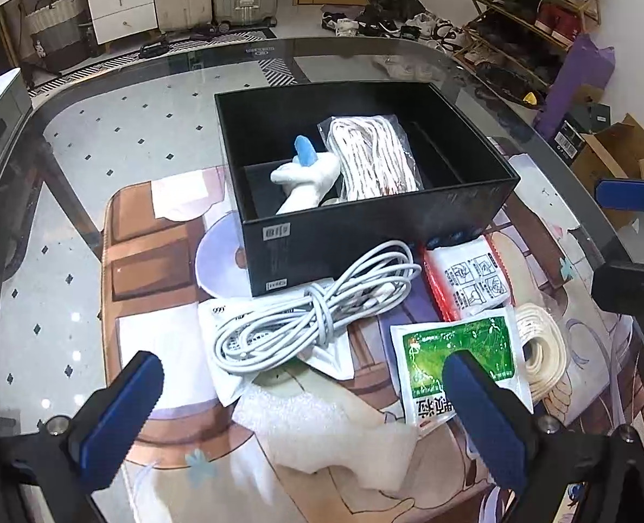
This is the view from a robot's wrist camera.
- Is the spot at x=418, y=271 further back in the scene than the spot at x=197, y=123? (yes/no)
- No.
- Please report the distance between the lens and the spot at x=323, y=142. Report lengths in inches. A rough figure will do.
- 10 inches.
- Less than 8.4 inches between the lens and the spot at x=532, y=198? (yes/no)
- No.
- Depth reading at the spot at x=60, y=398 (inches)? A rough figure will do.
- 6 inches.
